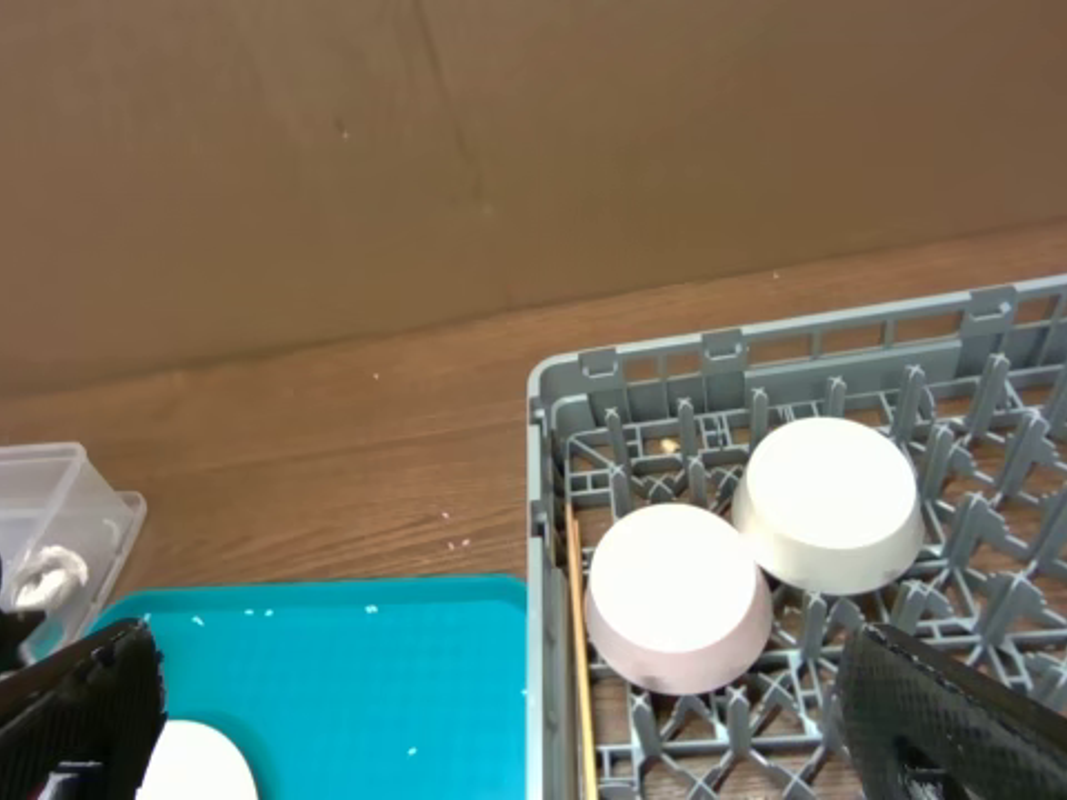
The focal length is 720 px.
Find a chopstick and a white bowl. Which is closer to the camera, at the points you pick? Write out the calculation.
Chopstick: at (574, 530), depth ≈ 55.8 cm
White bowl: at (676, 590), depth ≈ 42.5 cm
Comparison: 42.5 < 55.8
Closer: white bowl
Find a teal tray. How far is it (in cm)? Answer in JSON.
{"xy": [356, 676], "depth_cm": 54.2}
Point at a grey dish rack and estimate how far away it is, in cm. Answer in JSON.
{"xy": [1036, 381], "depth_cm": 54.8}
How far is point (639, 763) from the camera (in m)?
0.436
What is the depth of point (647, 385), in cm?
58.4
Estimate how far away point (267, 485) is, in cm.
70.4
